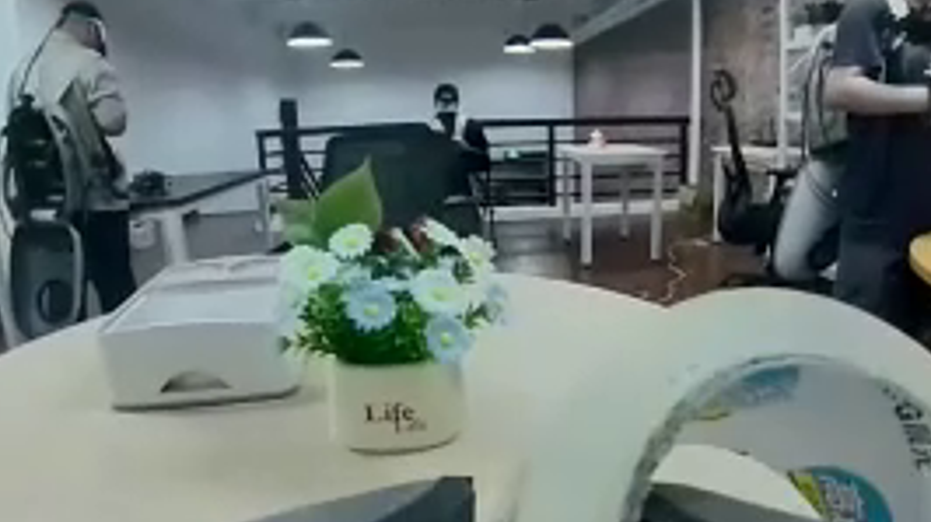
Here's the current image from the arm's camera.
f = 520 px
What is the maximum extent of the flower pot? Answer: about 0.109 m
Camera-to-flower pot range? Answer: about 0.397 m
